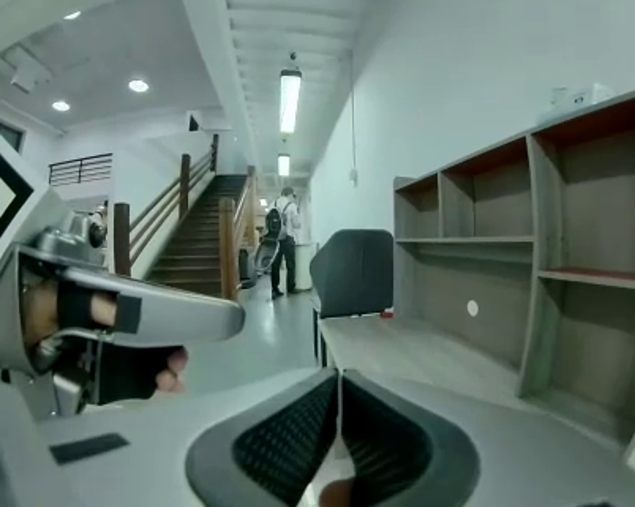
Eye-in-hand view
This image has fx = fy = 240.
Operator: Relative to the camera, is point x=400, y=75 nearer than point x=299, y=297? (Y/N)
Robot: Y.
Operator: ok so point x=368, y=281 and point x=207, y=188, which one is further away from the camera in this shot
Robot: Point x=207, y=188.
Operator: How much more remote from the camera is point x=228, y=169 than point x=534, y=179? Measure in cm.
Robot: Approximately 537.8 cm.
